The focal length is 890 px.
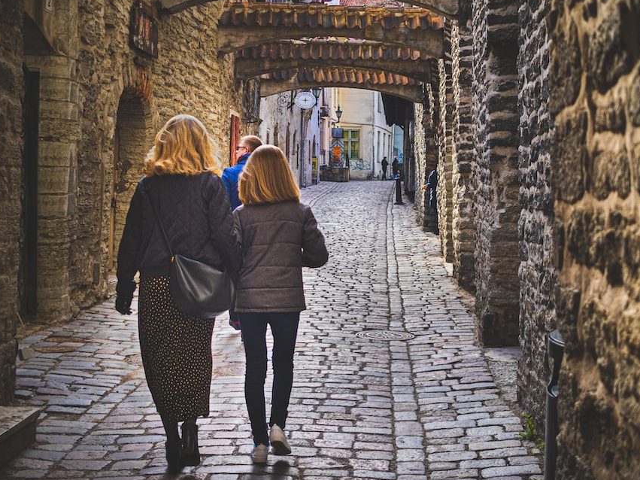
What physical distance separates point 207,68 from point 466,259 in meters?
6.69

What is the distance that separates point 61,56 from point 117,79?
66.7 inches

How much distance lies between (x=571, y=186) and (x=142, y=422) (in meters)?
3.27

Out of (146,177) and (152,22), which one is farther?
(152,22)

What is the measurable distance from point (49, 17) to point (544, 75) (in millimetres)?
4888

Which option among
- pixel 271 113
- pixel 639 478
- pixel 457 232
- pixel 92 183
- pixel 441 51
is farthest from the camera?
pixel 271 113

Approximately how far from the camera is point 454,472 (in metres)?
4.23

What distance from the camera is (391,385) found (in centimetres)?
601

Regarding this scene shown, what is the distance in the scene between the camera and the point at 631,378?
2.05 m

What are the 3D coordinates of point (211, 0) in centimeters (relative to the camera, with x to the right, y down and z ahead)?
(-150, -332, 1235)

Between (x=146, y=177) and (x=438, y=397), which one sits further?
(x=438, y=397)

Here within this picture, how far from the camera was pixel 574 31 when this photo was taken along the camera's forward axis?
97.1 inches

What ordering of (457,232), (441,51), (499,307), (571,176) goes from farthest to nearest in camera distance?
(441,51), (457,232), (499,307), (571,176)

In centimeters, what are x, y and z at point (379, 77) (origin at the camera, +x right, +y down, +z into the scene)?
(139, -379, 2074)

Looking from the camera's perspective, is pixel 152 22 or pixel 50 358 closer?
pixel 50 358

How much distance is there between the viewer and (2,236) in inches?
205

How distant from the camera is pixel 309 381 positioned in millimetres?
6081

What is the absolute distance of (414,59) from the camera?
1762 cm

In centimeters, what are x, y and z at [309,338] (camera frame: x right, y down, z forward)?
(-9, 84, 757)

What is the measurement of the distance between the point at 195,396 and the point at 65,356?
2.80m

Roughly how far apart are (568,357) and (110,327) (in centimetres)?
589

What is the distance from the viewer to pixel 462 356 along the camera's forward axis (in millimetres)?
6744

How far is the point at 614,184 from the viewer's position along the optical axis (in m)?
2.16
